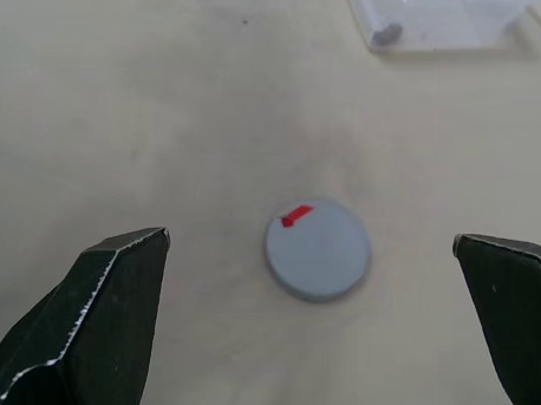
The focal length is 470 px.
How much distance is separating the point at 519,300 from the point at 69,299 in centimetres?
7.3

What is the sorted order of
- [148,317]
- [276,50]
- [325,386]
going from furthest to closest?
[276,50], [325,386], [148,317]

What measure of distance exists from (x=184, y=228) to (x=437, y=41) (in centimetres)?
20.8

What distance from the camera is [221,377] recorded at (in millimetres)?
192

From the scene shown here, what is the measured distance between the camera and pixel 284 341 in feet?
0.67

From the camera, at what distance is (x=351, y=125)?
265 millimetres

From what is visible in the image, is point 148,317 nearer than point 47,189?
Yes

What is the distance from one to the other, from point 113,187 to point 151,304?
0.14 m

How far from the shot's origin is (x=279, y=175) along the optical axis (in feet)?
0.79

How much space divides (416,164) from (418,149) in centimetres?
1.1

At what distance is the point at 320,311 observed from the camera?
0.693 ft

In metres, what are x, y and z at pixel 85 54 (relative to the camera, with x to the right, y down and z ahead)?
(-0.104, -0.083, 0.261)

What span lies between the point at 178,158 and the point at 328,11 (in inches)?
6.07

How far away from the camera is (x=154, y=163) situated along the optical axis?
0.769ft

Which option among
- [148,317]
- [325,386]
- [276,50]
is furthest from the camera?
[276,50]

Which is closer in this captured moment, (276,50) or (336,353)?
(336,353)

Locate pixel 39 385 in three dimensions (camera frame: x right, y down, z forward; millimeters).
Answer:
(-28, 22, 57)

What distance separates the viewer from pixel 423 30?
0.29m

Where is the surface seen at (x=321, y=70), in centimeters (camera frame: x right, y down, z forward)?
(3.1, -8.1, 28.2)

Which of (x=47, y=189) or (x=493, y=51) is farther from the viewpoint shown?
(x=493, y=51)

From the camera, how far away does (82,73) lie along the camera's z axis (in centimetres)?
25.4

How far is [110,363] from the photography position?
0.226ft
